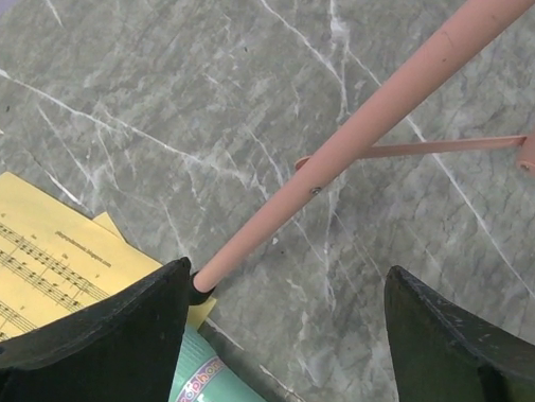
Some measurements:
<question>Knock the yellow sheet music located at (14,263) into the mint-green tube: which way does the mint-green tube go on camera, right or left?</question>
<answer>Right</answer>
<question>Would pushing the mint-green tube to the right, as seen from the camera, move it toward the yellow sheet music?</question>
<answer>No</answer>
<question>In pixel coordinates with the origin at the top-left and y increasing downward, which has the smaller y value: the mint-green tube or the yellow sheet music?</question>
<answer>The yellow sheet music</answer>
